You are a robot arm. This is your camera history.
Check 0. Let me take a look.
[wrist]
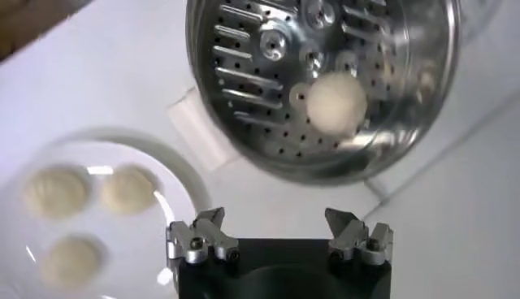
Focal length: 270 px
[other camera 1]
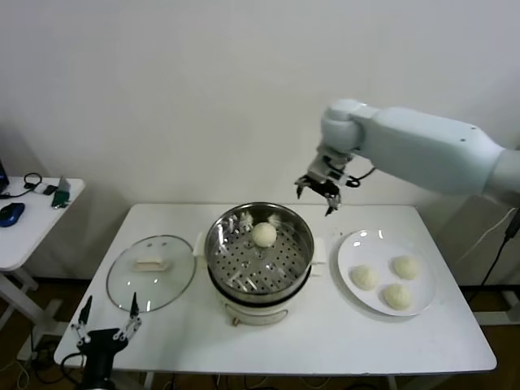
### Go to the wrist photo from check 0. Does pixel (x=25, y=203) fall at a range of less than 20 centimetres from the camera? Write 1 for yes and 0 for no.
0

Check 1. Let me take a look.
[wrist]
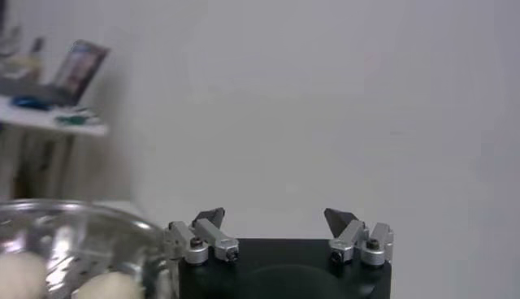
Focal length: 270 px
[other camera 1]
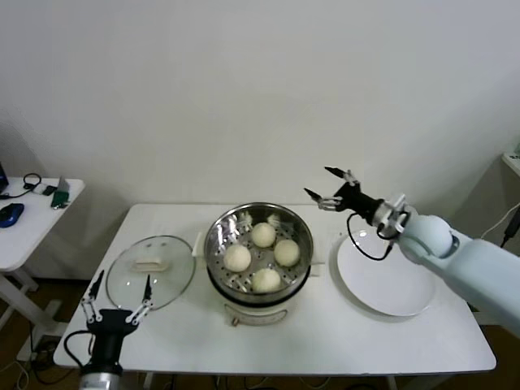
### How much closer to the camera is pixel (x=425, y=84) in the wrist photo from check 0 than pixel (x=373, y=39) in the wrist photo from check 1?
11.2 centimetres

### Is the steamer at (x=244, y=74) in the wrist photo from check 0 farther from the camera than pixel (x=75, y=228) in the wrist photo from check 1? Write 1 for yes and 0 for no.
0

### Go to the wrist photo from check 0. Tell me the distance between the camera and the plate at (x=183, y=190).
45.2 centimetres

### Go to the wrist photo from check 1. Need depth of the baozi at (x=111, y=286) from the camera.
29.8 centimetres

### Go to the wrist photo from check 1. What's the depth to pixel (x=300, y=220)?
48.7 centimetres

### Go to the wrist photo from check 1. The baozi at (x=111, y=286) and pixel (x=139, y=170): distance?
67.8 centimetres

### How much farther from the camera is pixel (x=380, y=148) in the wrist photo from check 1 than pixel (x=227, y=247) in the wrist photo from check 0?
25.5 centimetres

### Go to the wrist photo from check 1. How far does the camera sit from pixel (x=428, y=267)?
34.2 centimetres

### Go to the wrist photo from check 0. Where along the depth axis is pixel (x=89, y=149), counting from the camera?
41.8 centimetres

